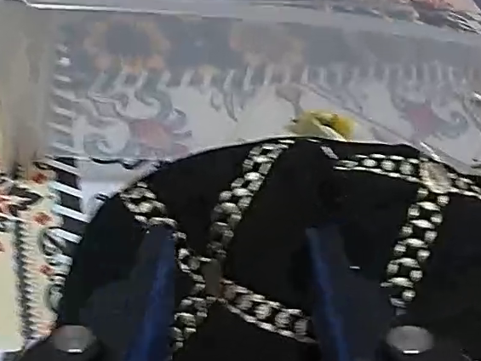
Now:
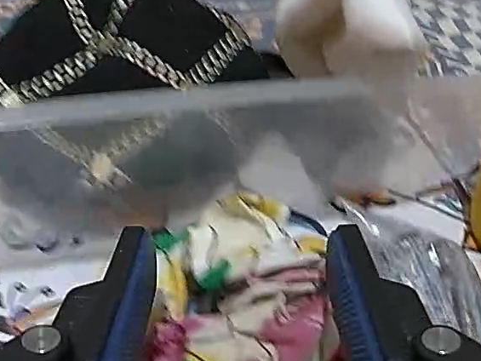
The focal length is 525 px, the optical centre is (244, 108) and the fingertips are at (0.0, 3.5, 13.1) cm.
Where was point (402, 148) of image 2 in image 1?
[456, 128]
